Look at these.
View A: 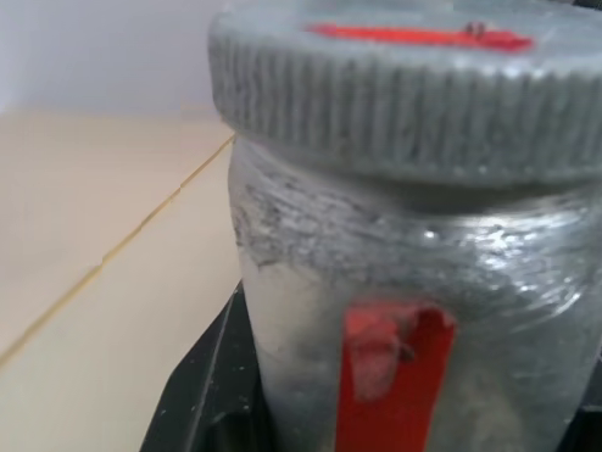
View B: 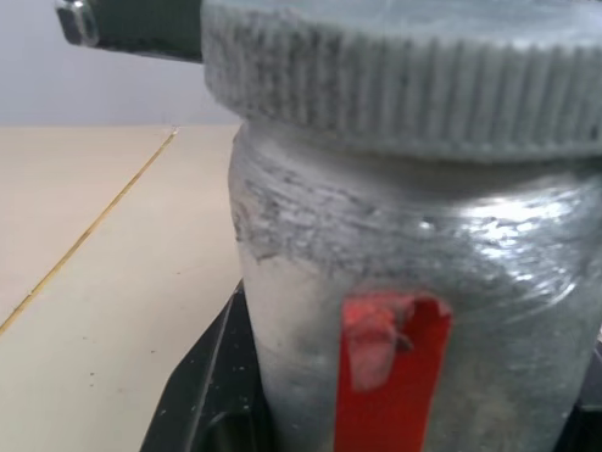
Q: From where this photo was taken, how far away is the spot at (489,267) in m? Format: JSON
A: {"estimate_m": 0.051}
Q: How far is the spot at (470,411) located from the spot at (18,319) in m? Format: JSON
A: {"estimate_m": 0.331}
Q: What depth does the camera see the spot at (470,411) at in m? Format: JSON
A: {"estimate_m": 0.053}
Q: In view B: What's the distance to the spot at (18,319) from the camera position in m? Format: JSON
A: {"estimate_m": 0.314}
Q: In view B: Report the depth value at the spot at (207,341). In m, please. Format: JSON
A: {"estimate_m": 0.069}
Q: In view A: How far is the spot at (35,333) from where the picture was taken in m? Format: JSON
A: {"estimate_m": 0.308}
